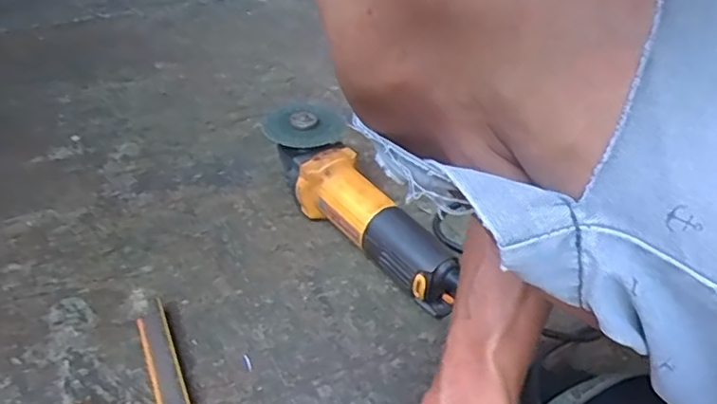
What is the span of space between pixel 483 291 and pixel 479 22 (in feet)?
0.743

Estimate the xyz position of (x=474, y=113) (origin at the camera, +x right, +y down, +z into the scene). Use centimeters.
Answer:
(3.6, -2.8, 18.8)

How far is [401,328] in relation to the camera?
1.761 feet

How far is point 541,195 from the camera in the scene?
0.622ft

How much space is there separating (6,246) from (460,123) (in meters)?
0.600

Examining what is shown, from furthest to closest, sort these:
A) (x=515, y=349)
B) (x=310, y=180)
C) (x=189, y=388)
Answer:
(x=310, y=180) > (x=189, y=388) > (x=515, y=349)

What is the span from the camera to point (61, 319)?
0.548 meters

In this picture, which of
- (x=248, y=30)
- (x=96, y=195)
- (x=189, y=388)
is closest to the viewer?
(x=189, y=388)

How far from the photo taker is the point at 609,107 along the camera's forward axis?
0.167m

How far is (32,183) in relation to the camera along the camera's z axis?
0.731 meters

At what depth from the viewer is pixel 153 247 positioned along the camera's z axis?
62.7 cm

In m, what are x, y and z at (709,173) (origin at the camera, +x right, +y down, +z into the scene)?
(0.102, -0.008, 0.174)

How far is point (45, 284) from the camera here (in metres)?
0.588

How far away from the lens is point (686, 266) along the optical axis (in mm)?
191

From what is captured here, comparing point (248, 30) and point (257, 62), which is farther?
point (248, 30)

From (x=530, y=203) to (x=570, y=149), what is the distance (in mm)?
23

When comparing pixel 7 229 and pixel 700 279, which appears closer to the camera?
pixel 700 279

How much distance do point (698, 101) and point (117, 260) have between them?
57.0 centimetres

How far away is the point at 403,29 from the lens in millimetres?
176

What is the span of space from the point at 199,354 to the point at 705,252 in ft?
1.401

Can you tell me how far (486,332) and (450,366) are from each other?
1.23 inches

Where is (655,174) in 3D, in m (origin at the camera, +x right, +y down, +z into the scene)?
(0.087, -0.008, 0.175)

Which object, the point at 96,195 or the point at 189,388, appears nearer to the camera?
the point at 189,388
